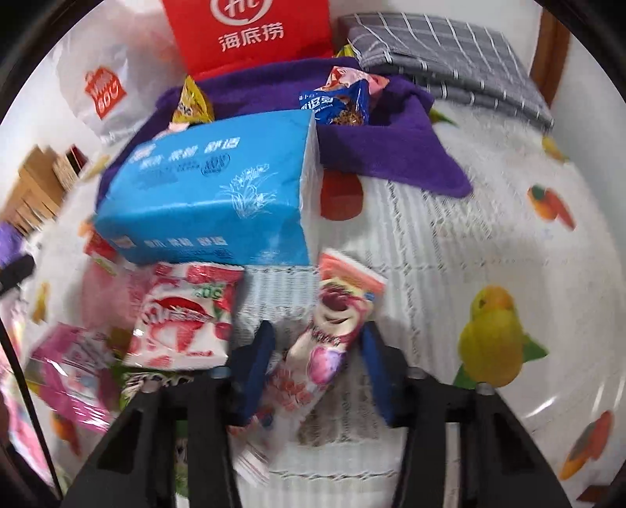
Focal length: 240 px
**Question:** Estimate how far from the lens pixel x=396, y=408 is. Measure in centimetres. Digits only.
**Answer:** 6.3

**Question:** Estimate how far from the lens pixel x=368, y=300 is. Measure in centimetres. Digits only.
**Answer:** 12.1

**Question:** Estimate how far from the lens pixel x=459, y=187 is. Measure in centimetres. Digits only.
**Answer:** 15.5

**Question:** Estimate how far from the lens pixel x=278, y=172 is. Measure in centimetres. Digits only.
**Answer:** 10.3

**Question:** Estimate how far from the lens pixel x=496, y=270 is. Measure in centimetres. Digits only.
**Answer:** 13.0

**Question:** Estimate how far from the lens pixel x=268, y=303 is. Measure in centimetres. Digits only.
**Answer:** 13.7

